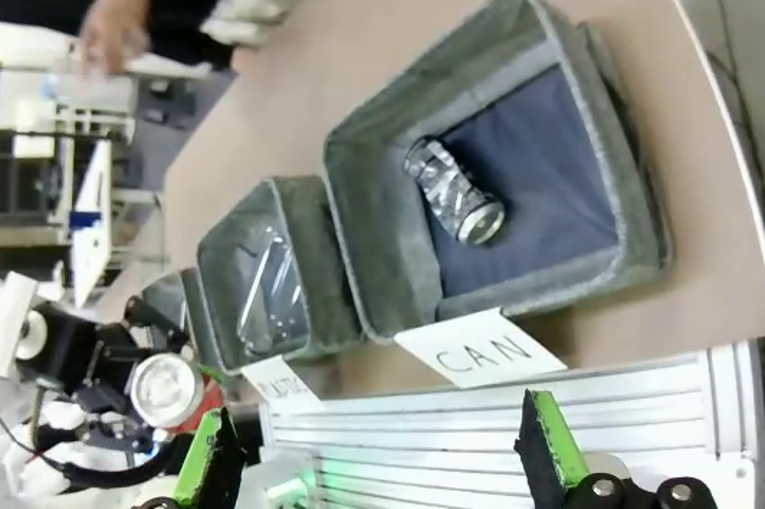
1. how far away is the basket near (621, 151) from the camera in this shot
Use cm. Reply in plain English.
In camera coordinates, the basket near (621, 151) has a depth of 31.6 centimetres.
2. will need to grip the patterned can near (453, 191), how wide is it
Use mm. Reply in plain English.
A grasp on the patterned can near (453, 191) requires a jaw opening of about 51 millimetres.
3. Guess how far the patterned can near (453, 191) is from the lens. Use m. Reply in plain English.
The patterned can near (453, 191) appears at a camera distance of 0.464 metres.
